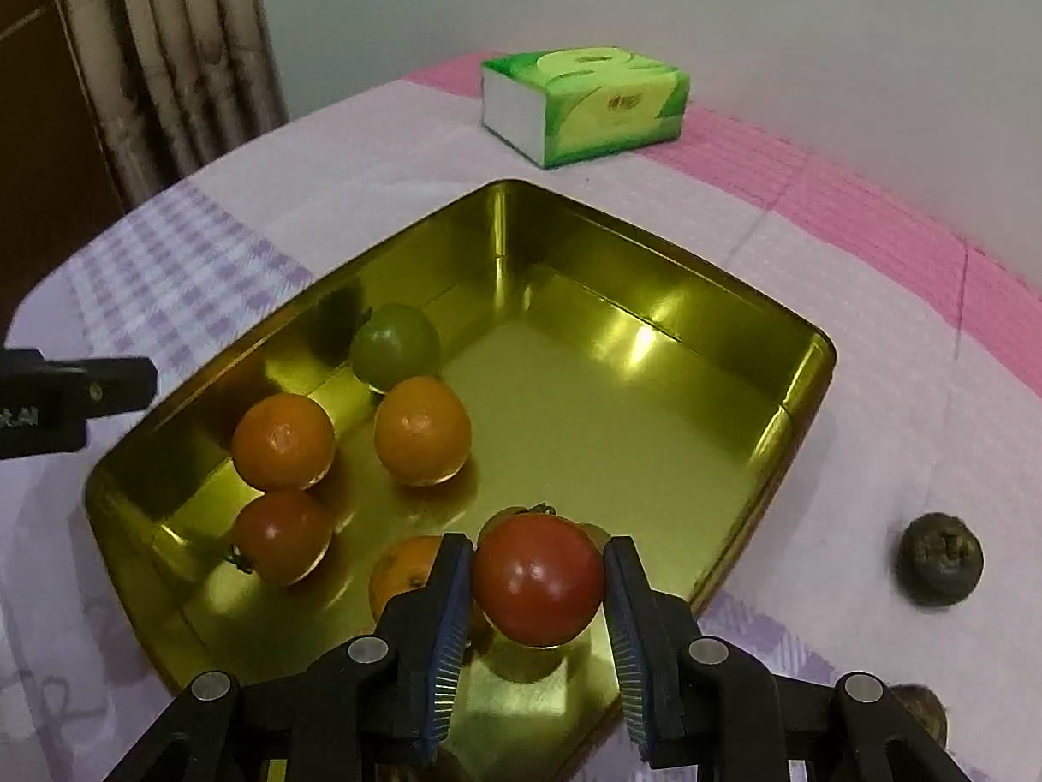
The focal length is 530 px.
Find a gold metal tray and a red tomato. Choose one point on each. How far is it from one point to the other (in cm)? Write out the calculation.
Gold metal tray: at (704, 313), depth ≈ 21.7 cm
Red tomato: at (537, 577), depth ≈ 10.5 cm
Gap across the image ≈ 10.6 cm
Depth gap = 21.7 - 10.5 = 11.2 cm
Distance = √(gap across the image² + depth gap²) = √(10.6² + 11.2²) = 15.4 cm
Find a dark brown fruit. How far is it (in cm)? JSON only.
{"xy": [940, 558], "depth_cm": 15.4}
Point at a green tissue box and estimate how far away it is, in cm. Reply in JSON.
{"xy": [583, 99], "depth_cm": 31.0}
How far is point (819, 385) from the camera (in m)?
0.171
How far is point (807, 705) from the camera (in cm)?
6.7
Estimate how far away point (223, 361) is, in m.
0.172
